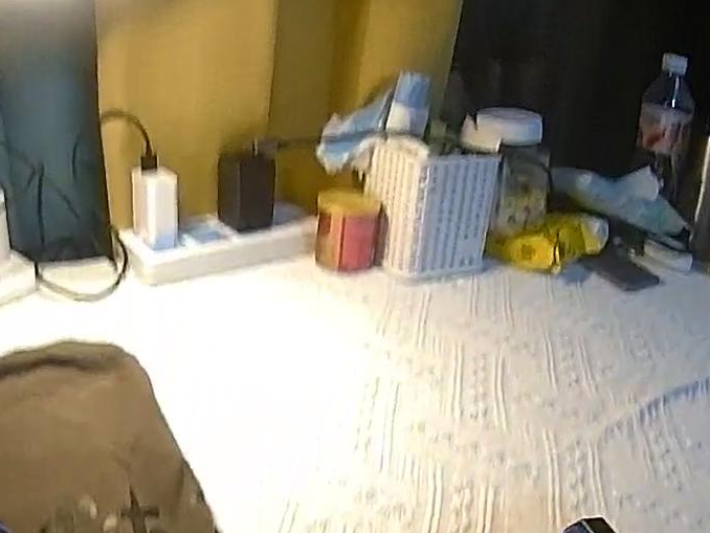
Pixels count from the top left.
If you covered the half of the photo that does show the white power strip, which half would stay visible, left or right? right
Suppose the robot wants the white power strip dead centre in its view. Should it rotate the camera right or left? left
